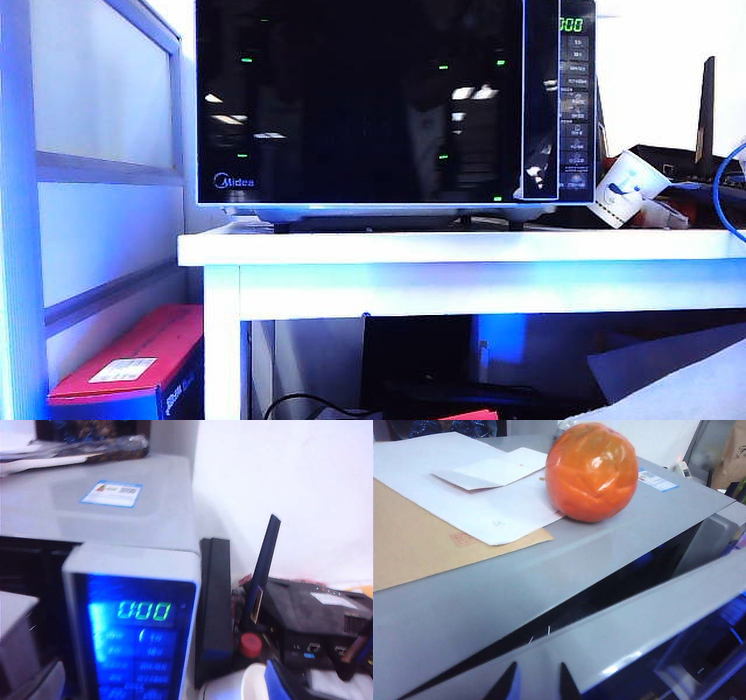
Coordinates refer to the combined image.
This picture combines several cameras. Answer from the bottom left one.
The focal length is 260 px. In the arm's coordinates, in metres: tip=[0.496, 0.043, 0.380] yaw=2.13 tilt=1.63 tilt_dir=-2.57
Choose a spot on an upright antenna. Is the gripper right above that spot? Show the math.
Upright antenna: pixel (264, 560)
Where the gripper would land: (162, 692)
Offset right in the picture ~ 0.122 m
Offset up in the picture ~ 0.281 m
Picture right, in the arm's axes = (cos(yaw), sin(yaw)) = (cos(2.13), sin(2.13)) = (-0.531, 0.848)
Picture up, in the arm's axes = (-sin(yaw), cos(yaw)) = (-0.848, -0.531)
Move = offset right * picture right + offset up * picture up = 0.122 * (-0.531, 0.848) + 0.281 * (-0.848, -0.531) = (-0.303, -0.046) m
New position = tip + move = (0.496, 0.043) + (-0.303, -0.046) = (0.193, -0.003) m
Length of the move = sqrt((-0.303)**2 + (-0.046)**2) = 0.306 m
Lined up (within 0.02 m)? 0.306 >= 0.02, so no
